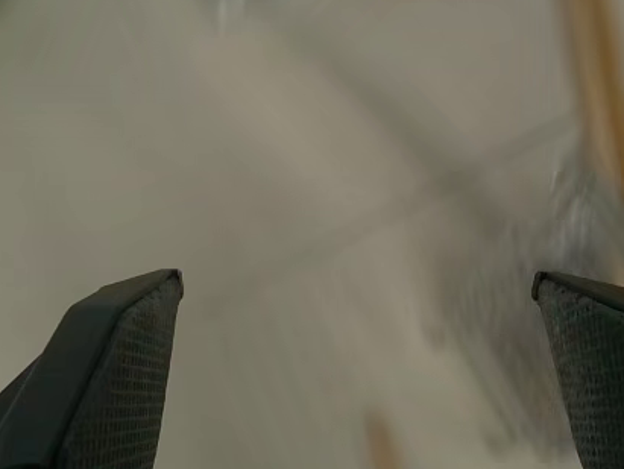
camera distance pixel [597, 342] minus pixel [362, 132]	-270 millimeters
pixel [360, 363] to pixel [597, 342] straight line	210 millimeters
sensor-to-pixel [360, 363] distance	289 millimeters
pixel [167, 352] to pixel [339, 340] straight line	205 millimeters
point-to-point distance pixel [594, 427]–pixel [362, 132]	284 millimeters
